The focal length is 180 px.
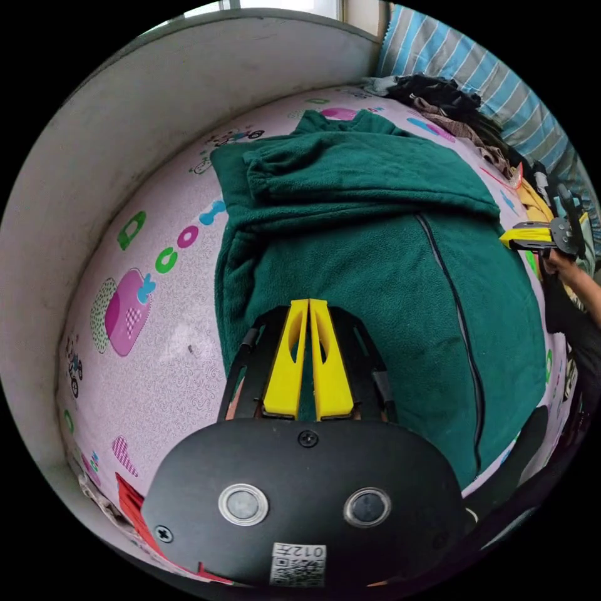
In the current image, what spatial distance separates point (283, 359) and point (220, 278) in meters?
0.138

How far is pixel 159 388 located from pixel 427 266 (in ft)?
1.288

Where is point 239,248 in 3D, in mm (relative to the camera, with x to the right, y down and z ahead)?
(-71, -65, 181)

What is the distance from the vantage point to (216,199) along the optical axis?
0.792ft

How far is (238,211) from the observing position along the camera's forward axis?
18.3 centimetres

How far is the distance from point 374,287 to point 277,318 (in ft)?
0.405

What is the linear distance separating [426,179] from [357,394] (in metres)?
0.358

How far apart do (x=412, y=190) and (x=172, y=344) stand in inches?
15.35

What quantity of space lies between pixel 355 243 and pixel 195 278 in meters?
0.213

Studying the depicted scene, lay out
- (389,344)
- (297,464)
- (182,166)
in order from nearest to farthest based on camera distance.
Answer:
(297,464), (389,344), (182,166)

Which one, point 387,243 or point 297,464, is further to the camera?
point 387,243

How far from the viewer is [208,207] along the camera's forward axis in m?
0.239

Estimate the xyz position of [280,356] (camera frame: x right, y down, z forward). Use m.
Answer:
(-0.011, 0.024, 0.084)

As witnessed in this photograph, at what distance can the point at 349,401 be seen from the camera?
6.5cm

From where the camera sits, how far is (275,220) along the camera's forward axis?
7.27 inches

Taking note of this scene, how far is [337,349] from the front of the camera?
0.286 feet

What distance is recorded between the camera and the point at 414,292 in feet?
0.593

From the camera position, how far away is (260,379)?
0.238ft

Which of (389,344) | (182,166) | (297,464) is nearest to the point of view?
(297,464)

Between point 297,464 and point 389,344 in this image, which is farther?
point 389,344

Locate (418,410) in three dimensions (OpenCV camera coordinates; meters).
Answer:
(0.124, 0.112, 0.147)

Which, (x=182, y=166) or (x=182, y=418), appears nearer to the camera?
(x=182, y=418)

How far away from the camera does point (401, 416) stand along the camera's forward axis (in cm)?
14.8
